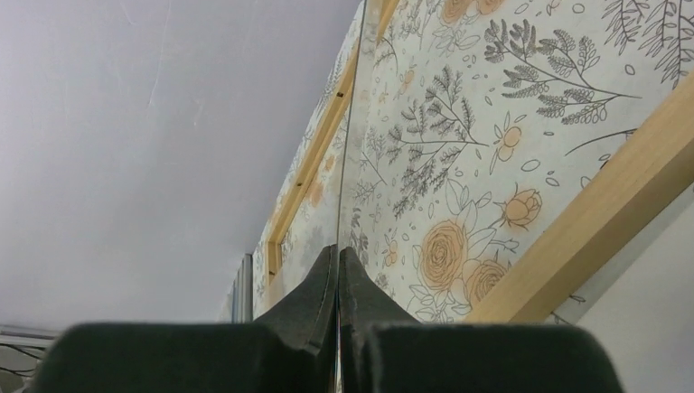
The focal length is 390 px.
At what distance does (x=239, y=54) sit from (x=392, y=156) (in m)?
0.35

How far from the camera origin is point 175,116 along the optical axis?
22.62 inches

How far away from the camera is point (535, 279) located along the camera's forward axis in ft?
0.46

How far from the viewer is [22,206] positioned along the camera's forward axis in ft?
1.98

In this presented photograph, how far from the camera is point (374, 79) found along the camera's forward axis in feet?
1.23

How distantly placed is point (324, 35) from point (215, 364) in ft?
1.88

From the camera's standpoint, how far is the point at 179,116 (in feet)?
1.89

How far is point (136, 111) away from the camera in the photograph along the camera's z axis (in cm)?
56.0

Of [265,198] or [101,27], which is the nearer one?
[101,27]

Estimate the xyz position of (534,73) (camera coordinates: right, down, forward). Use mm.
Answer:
(90, -59, 190)

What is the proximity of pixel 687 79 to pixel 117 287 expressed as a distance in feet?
2.74

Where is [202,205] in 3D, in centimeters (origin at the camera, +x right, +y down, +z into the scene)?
(-24.6, 1.6, 66.2)

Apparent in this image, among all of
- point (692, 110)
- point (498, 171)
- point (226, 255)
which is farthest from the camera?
point (226, 255)

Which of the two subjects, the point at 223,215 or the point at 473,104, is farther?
the point at 223,215

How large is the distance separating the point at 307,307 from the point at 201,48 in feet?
1.76

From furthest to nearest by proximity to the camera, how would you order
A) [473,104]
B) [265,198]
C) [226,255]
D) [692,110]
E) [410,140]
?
[226,255]
[265,198]
[410,140]
[473,104]
[692,110]

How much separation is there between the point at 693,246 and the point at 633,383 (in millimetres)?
44

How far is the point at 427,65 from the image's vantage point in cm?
28.8

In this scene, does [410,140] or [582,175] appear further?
[410,140]

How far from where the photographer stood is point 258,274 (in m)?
0.59

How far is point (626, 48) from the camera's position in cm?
15.0

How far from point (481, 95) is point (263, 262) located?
42.4 centimetres

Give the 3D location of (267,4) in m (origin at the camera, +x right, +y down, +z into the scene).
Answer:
(-0.105, -0.253, 0.519)
